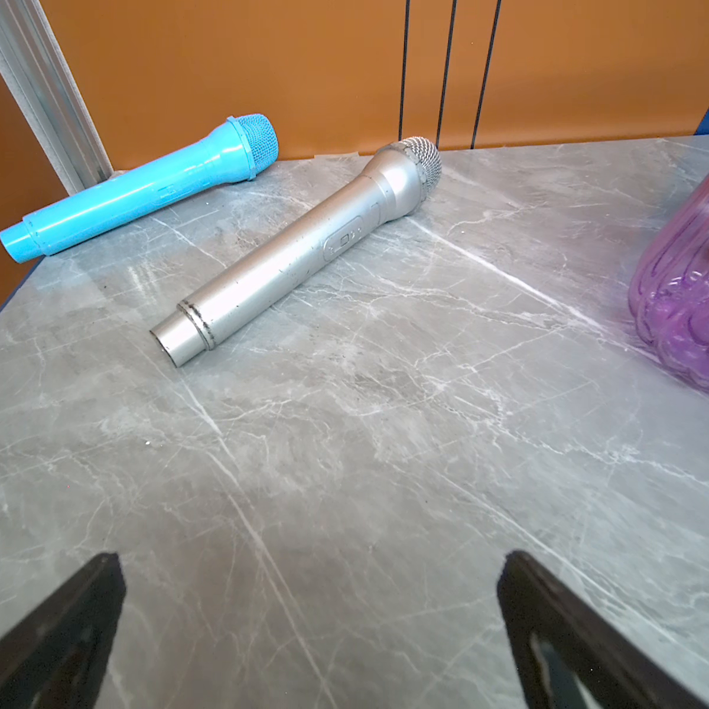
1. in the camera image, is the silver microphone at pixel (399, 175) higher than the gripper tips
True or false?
True.
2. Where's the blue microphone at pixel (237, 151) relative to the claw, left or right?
Confirmed: left.
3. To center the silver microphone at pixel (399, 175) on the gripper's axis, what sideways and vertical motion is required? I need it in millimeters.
Move 59 mm right and 64 mm up.
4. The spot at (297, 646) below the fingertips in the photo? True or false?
True.
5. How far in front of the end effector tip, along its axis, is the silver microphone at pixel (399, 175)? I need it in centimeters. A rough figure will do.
About 23 cm.
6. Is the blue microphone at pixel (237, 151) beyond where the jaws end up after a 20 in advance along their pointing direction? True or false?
False.
